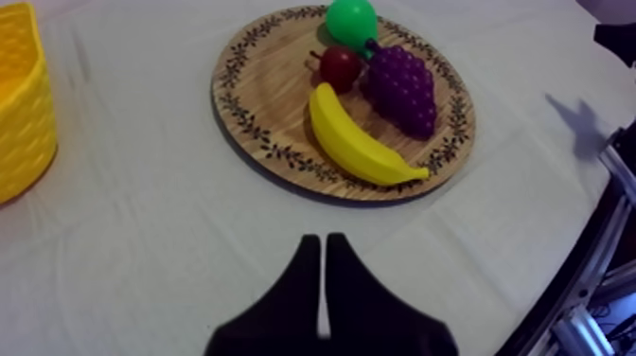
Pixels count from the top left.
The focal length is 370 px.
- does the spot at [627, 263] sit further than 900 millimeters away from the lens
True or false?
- False.
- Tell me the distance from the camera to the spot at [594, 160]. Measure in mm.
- Approx. 468 millimeters.
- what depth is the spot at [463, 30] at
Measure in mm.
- Approx. 573 millimeters.
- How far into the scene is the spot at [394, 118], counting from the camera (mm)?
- Approx. 420 millimeters.
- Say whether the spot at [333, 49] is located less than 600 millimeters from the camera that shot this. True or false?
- True.
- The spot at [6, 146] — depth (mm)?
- Approx. 242 millimeters.
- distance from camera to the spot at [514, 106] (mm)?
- Approx. 486 millimeters.
